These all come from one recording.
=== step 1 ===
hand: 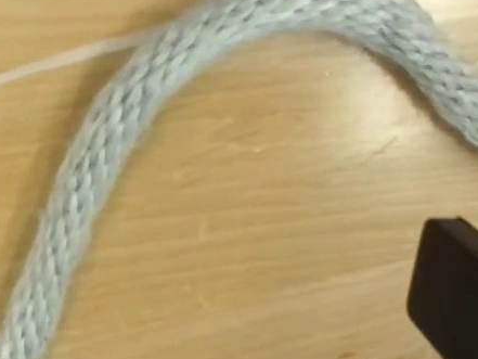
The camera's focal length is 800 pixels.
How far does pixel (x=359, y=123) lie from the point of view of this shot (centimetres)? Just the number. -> 28.7
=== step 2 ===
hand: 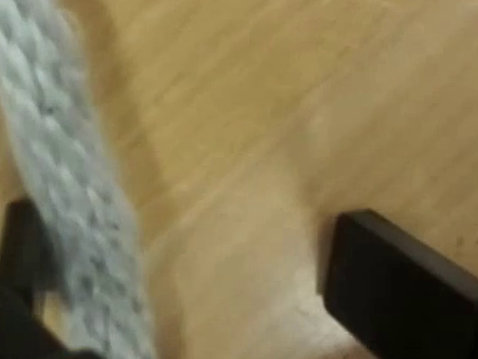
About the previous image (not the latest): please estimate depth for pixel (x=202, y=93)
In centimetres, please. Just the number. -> 26.1
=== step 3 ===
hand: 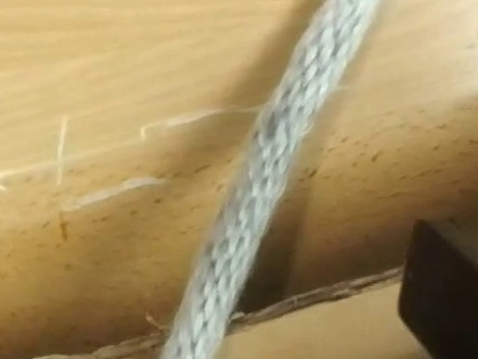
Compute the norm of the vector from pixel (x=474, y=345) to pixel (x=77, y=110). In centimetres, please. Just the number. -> 18.2
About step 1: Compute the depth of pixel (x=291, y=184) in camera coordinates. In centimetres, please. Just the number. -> 28.4
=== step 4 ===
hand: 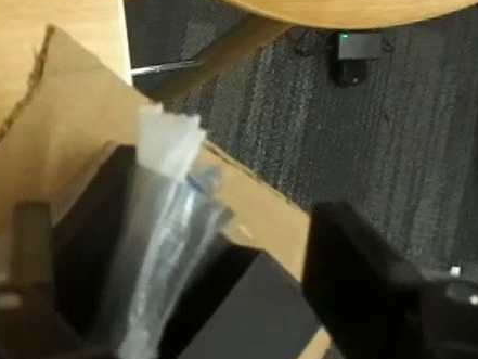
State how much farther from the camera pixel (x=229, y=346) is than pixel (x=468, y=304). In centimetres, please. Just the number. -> 5.3
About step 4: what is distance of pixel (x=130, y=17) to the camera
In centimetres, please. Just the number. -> 115.6
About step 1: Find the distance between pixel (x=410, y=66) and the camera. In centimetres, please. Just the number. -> 28.6
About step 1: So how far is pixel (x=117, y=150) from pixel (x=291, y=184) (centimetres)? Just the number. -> 6.6
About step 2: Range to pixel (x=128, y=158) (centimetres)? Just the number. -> 14.8
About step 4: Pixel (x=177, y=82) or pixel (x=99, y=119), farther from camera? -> pixel (x=177, y=82)
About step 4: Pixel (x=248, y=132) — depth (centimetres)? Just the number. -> 132.6
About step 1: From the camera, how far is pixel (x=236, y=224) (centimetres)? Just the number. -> 28.0
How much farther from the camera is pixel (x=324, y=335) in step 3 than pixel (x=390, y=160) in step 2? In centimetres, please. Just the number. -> 12.7
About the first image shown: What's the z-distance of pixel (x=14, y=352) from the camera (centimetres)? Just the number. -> 25.7
